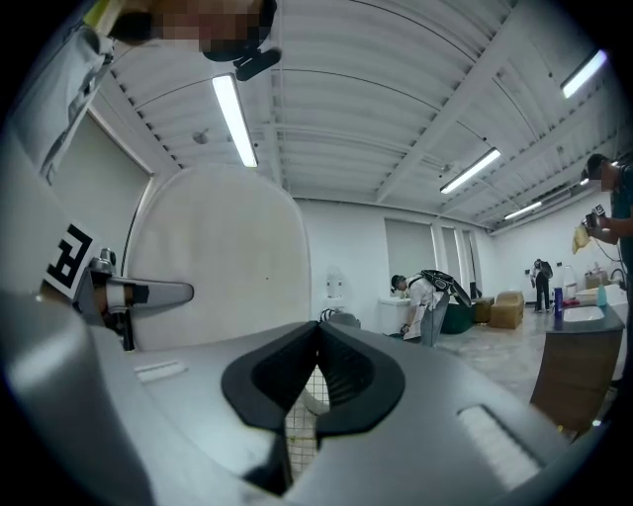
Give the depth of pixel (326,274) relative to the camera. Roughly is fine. 258 cm
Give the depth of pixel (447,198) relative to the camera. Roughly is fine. 270 cm
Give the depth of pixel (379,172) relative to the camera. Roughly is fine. 230 cm
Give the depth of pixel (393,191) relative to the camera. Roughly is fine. 278 cm
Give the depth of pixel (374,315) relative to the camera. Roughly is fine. 251 cm
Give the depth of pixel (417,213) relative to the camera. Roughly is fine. 323 cm
